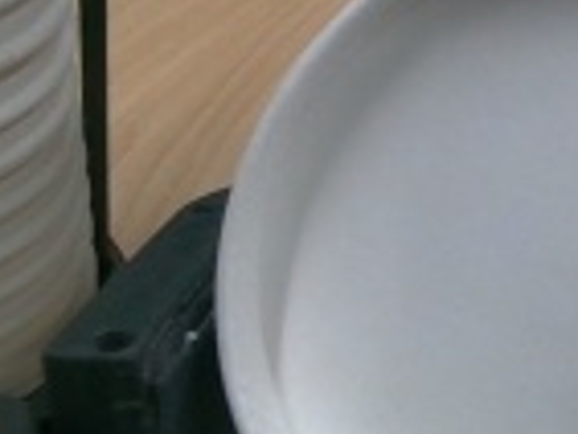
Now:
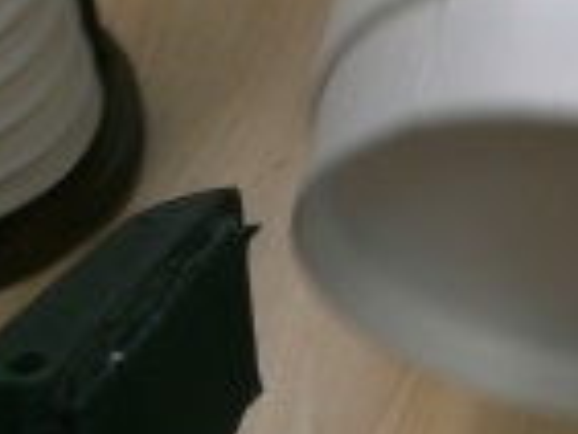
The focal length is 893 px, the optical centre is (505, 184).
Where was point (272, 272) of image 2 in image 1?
out of view
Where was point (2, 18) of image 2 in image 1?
[25, 234]
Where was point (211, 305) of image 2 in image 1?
on the gripper
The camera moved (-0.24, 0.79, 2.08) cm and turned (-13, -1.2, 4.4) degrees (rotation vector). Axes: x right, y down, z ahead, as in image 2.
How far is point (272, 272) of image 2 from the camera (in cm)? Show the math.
In image 1: out of view, so can't triangulate
Estimated depth ≈ 23.0 cm
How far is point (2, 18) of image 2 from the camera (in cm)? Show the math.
In image 1: (25, 234)
Lens distortion: small
With the camera's turn undone = (25, 234) rotated by (13, 1.2, -4.4) degrees = (42, 67)
Parallax in y = 67 - 18 = 49 px
Pixels from centre = 67 - 184 = -117 px
Depth = (focal length × move down - pixels from centre × move ahead) / parallax = (893 × 0.79 - (-117) × 2.08) / 49 = (705.47 - (-243.36)) / 49 = 948.83 / 49 = 19.4 cm
